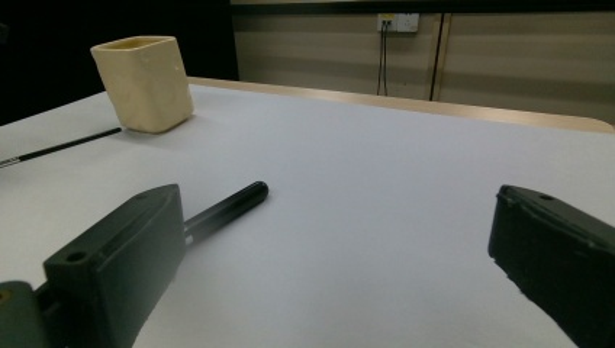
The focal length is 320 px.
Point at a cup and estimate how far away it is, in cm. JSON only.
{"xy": [139, 64], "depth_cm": 36.5}
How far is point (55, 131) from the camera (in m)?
0.450
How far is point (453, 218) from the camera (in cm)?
24.1
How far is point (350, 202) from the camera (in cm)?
26.6
